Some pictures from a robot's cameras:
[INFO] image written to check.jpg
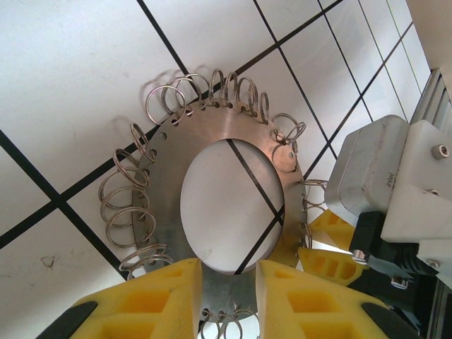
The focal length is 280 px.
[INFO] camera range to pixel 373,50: 35.5 cm
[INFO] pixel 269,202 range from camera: 20.2 cm
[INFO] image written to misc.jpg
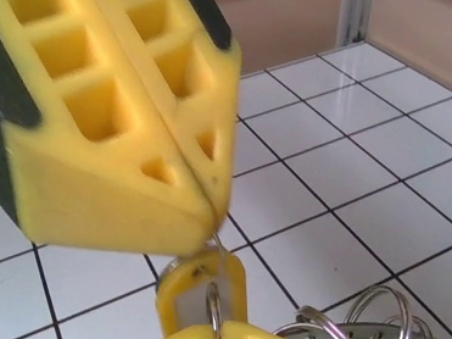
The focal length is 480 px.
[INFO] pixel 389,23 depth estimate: 83.7 cm
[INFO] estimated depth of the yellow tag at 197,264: 9.8 cm
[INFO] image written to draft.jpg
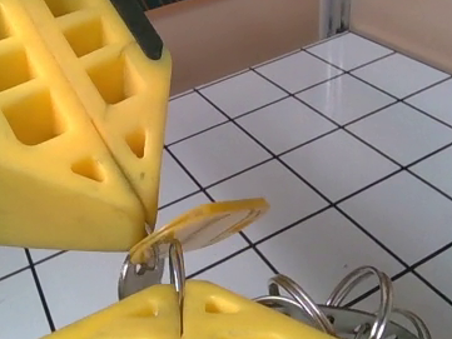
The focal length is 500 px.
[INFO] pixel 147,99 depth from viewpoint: 10.3 cm
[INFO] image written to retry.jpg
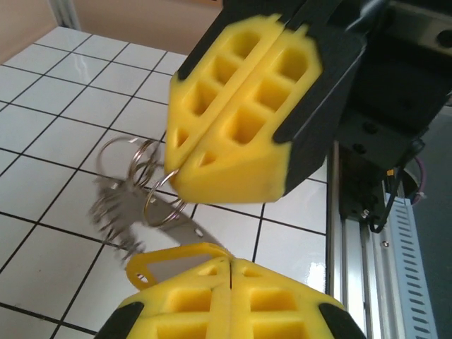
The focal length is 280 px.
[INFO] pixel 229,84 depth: 9.1 cm
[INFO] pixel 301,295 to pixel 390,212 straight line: 46.0 cm
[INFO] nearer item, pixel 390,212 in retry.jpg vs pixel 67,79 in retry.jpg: Pixel 390,212 in retry.jpg
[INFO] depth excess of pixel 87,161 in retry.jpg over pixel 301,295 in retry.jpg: 38.8 cm
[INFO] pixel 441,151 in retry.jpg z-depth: 55.5 cm
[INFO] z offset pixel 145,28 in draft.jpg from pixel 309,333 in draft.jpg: 3.6 cm
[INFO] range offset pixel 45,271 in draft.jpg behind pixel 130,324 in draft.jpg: 41.0 cm
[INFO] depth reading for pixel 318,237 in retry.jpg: 41.0 cm
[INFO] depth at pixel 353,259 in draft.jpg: 47.9 cm
